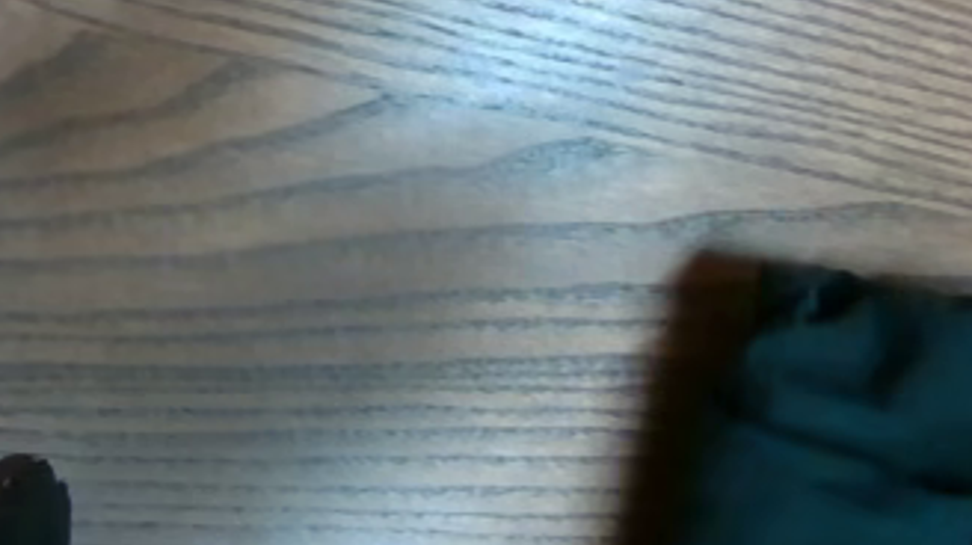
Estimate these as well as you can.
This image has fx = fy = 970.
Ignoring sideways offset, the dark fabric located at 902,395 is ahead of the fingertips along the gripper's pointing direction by 12 cm.
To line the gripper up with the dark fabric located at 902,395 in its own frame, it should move 9 cm to the right and 8 cm down.
